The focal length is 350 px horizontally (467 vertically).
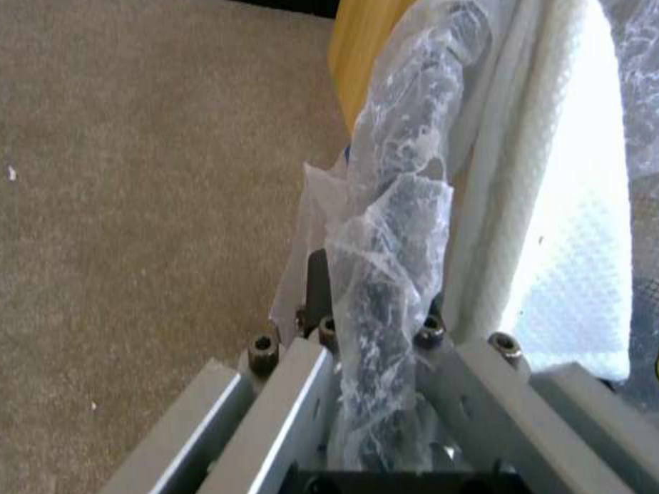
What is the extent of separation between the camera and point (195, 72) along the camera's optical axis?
1.556 feet

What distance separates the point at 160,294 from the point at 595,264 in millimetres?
308

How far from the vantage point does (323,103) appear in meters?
0.528

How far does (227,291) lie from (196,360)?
57 mm

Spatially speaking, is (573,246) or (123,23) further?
(123,23)

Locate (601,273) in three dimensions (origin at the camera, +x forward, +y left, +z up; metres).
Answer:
(0.138, -0.108, -0.008)

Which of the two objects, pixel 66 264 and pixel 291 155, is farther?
pixel 291 155

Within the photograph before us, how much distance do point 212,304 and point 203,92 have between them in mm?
248

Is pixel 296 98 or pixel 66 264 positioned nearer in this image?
pixel 66 264

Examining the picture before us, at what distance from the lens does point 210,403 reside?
2.97 inches

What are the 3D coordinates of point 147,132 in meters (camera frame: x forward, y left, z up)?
(0.396, 0.209, 0.099)

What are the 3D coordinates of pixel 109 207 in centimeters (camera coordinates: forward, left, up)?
(33.5, 21.5, 2.9)

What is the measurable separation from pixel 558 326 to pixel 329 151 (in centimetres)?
36.7

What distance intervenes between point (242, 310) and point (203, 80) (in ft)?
0.909

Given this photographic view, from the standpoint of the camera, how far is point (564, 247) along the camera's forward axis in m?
0.135

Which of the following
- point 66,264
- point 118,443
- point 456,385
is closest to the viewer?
point 456,385

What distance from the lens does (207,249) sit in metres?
0.342

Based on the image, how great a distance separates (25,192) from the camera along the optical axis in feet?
1.050

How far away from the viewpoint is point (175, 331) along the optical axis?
29.4 cm

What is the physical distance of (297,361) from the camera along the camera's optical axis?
0.279 feet

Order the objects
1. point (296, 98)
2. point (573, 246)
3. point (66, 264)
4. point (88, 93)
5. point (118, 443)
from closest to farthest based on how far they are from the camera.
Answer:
point (573, 246) → point (118, 443) → point (66, 264) → point (88, 93) → point (296, 98)

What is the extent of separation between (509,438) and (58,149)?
438 millimetres

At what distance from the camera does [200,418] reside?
0.237ft
